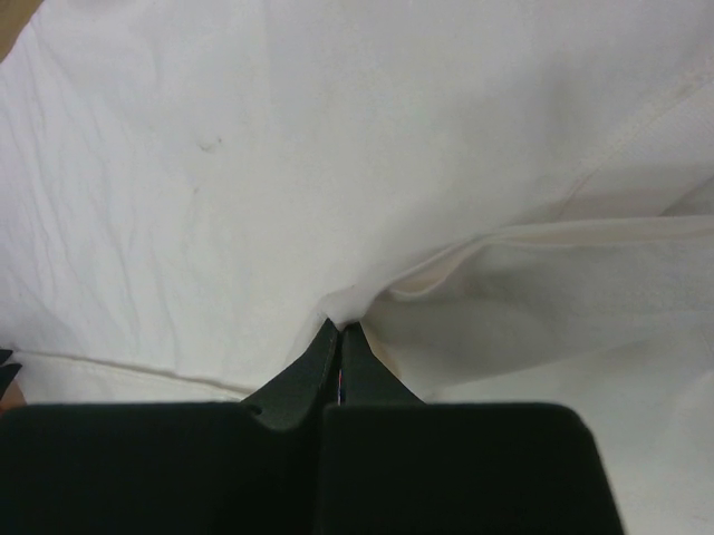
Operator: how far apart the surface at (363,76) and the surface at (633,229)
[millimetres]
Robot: Approx. 106 millimetres
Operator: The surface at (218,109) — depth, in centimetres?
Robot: Approx. 20.5 centimetres
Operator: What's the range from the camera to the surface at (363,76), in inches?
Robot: Approx. 6.4 inches
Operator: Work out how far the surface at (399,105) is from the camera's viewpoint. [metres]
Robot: Approx. 0.158 metres
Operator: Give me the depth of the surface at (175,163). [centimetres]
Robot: Approx. 23.3 centimetres
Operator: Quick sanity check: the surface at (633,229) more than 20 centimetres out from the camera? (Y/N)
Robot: N
